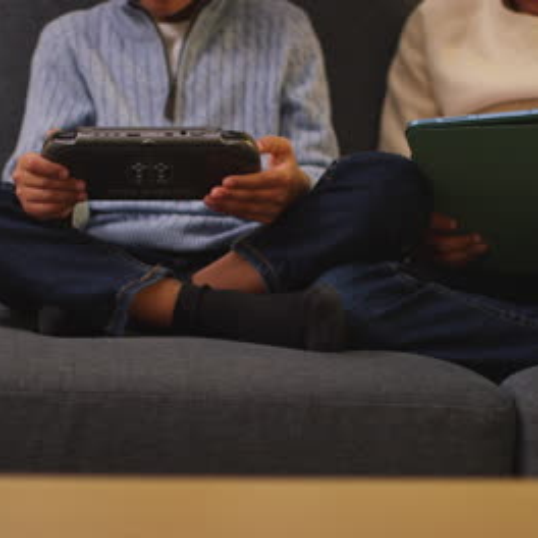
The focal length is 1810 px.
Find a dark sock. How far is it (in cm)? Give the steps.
Location: (263, 316)
Endpoints: (176, 308), (343, 323)
Apparent span = sqrt((343 - 176)**2 + (323 - 308)**2) = 168 px
Real span ~ 15.6 cm
Distance from the camera = focal length * real span / apparent span = 1810 * 15.6 / 168 = 168.1 cm
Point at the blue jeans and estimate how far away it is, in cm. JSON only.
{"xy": [119, 272], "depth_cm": 173.8}
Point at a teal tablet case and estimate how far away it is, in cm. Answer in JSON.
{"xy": [518, 182], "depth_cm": 169.4}
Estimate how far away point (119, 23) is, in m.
1.96
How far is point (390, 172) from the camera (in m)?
1.74
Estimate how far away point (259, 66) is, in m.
1.95
